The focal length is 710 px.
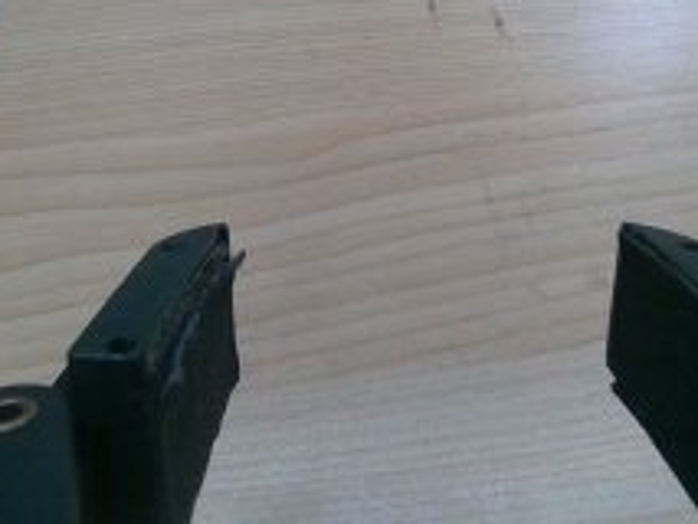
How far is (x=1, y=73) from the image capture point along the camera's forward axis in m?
0.226

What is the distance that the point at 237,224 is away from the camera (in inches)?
7.53

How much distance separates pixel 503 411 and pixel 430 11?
142mm

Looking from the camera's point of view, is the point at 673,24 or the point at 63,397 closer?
the point at 63,397

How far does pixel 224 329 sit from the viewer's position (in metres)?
0.100

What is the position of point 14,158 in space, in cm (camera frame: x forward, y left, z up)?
(20.6, 9.8, 3.0)

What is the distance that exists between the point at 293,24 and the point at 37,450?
0.652ft

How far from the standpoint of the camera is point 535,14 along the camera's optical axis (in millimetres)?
237

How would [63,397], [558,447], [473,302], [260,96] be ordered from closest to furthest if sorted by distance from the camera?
1. [63,397]
2. [558,447]
3. [473,302]
4. [260,96]

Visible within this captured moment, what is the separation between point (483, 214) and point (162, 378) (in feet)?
0.432

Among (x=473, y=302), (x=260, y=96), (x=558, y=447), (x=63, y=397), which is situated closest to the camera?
(x=63, y=397)

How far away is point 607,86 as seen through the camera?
0.217 metres

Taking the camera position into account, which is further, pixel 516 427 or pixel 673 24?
pixel 673 24

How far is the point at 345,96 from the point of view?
217 millimetres

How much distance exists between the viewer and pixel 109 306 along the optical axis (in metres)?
0.080

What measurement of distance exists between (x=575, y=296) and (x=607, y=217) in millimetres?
28

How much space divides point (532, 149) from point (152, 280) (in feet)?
0.475

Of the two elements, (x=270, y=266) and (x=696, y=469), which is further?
(x=270, y=266)

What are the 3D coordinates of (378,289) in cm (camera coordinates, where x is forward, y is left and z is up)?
(17.9, -0.7, -0.7)

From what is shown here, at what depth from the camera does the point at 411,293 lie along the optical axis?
179 mm

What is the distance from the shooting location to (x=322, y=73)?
22.3 centimetres

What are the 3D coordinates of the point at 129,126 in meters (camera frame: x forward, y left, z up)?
(0.212, 0.066, 0.041)

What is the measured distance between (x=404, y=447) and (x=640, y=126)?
0.121 meters
